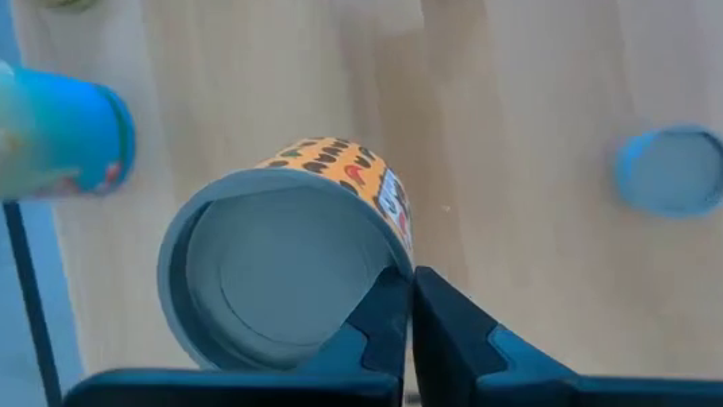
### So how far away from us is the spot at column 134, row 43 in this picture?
250 mm.

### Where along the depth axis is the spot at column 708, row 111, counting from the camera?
315 mm.

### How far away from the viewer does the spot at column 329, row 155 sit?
124 mm.

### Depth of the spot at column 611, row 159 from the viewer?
332 mm.

